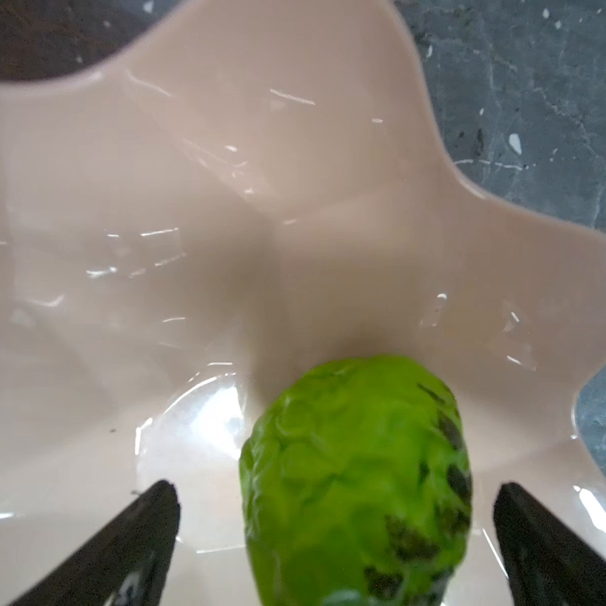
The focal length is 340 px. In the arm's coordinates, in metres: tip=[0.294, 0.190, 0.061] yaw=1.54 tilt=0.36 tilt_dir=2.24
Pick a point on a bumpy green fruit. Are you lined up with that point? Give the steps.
Bumpy green fruit: pixel (358, 483)
Going straight down, the gripper lands at: (335, 497)
Error right in the image ≈ 0.000 m
Error up in the image ≈ 0.018 m
Image right, in the arm's axes = (cos(yaw), sin(yaw)) = (cos(1.54), sin(1.54)) = (0.031, 1.000)
Image up, in the arm's axes = (-sin(yaw), cos(yaw)) = (-1.000, 0.031)
Move = error right × image right + error up × image up = 0.000 × (0.031, 1.000) + 0.018 × (-1.000, 0.031) = (-0.018, 0.001) m
Target = tip + move = (0.294, 0.190) + (-0.018, 0.001) = (0.276, 0.191) m
Length of the move = √((-0.018)² + 0.001²) = 0.018 m
Lined up (within 0.02 m)? 0.018 < 0.02, so yes
